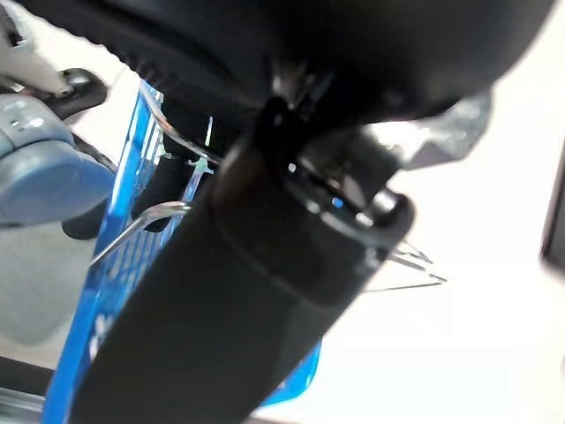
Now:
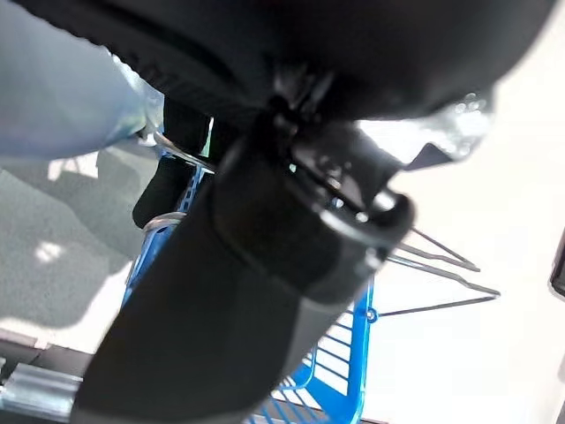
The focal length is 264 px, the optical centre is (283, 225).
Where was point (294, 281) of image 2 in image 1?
on the gripper
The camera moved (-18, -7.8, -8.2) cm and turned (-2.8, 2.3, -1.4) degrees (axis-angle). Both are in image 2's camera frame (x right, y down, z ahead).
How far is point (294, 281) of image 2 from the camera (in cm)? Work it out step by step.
Match in image 1: it moves with the camera, so can't triangulate
Depth by eye ≈ 5.1 cm
